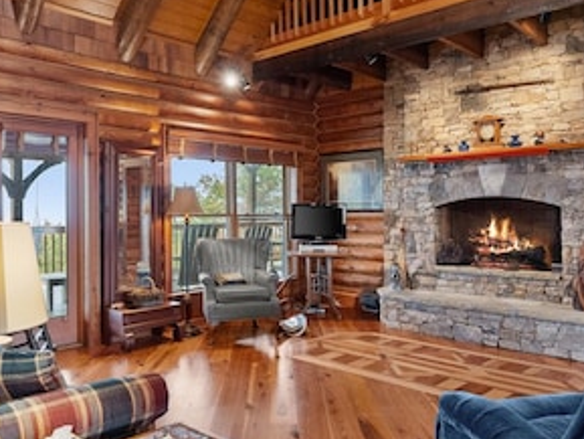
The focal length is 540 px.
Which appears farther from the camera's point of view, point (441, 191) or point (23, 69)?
point (441, 191)

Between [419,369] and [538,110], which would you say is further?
[538,110]

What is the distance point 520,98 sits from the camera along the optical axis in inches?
215

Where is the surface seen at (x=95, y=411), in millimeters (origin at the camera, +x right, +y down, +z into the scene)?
(-653, 640, 1821)

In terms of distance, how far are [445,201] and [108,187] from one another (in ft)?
11.9

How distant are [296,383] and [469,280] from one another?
8.37 ft

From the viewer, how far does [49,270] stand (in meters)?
5.22

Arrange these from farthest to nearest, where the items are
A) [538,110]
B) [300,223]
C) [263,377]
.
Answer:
[300,223]
[538,110]
[263,377]

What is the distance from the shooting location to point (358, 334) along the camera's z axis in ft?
18.4

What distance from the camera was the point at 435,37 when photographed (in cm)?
483

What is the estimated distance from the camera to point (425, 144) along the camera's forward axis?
20.3 feet

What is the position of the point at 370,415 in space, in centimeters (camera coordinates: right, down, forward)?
(50, 124, 347)

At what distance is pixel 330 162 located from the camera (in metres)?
7.33

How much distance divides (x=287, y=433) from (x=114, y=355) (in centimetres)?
240

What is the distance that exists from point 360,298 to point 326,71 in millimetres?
2882

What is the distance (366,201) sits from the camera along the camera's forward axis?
6978mm

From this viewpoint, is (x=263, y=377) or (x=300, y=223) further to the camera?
(x=300, y=223)

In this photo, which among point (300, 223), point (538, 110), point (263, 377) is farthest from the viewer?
point (300, 223)

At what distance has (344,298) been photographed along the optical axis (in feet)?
23.5

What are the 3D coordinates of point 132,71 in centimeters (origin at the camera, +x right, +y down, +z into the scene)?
(-165, -154, 560)

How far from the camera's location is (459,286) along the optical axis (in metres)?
5.82

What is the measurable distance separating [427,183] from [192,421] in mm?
3910

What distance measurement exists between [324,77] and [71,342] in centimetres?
422
